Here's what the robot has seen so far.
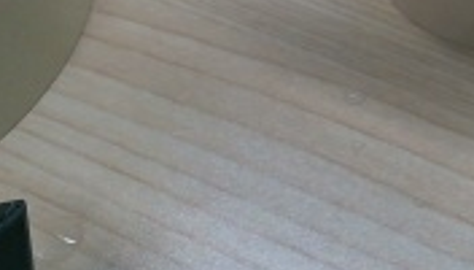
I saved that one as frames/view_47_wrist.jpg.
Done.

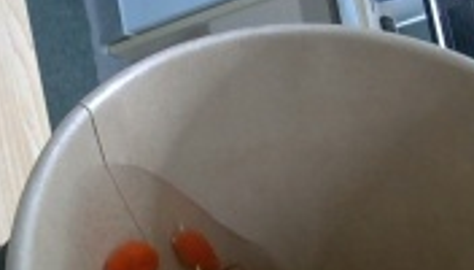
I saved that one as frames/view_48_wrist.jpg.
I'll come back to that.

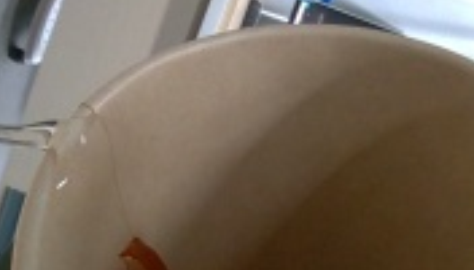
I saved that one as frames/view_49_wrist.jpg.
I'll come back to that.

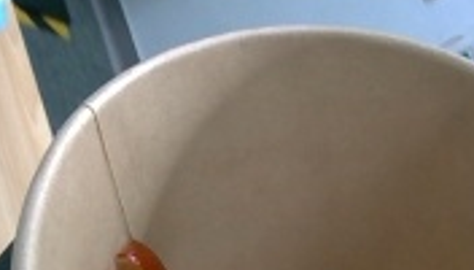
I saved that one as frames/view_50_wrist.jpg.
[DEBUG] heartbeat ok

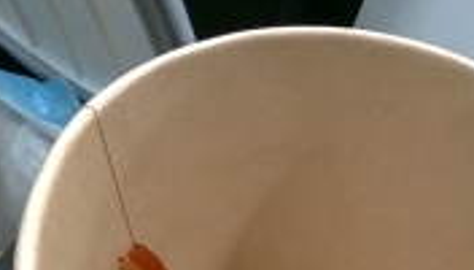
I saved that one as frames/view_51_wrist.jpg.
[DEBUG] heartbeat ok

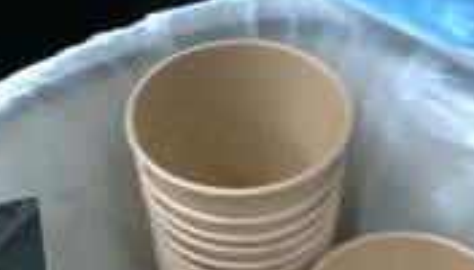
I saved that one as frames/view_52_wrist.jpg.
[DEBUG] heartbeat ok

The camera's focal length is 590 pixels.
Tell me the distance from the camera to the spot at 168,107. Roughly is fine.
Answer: Roughly 0.22 m from the viewpoint.
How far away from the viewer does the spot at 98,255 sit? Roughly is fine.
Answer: Around 0.26 m.
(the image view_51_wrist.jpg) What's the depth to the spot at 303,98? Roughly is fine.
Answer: Looks like 0.11 m.
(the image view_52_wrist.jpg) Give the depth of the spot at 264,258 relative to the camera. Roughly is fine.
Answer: It's roughly 0.20 m from the lens.
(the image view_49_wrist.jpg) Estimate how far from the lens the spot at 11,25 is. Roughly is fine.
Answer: It's about 1.95 m away.
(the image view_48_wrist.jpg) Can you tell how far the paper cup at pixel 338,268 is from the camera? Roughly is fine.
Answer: 0.13 m, roughly.
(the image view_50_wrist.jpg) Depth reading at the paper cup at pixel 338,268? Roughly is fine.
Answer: The depth is 0.14 m.
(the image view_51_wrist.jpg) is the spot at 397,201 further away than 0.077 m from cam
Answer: yes
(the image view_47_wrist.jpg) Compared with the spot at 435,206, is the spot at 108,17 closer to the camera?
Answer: no
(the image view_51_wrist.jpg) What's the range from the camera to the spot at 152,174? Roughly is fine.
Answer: Around 0.10 m.
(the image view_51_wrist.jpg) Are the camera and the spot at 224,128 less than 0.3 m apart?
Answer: yes
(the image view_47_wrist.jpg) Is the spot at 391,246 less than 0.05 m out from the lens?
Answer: no
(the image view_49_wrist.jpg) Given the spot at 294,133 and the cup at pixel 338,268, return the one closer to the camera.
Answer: I'd say the spot at 294,133.
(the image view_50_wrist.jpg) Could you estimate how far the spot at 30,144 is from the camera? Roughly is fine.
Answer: The camera is 0.51 m from the spot at 30,144.
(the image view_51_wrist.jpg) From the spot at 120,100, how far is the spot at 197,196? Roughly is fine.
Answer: About 0.03 m.
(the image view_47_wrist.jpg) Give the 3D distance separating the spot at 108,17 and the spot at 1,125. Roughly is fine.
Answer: It comes to 0.04 m.
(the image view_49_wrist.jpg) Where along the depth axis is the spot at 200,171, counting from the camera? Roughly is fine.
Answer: Roughly 0.11 m.
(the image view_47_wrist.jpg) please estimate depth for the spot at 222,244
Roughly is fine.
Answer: That's 0.11 m.
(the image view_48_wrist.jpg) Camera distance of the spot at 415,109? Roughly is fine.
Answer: Around 0.10 m.
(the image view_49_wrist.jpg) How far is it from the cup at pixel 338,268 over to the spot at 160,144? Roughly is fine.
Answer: roughly 0.06 m
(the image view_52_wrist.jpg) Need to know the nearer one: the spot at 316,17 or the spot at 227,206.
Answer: That would be the spot at 227,206.
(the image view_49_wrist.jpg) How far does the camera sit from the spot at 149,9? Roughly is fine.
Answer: That's 1.48 m.
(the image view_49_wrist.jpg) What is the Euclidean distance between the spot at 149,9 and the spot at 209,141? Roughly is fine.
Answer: Approximately 1.42 m.
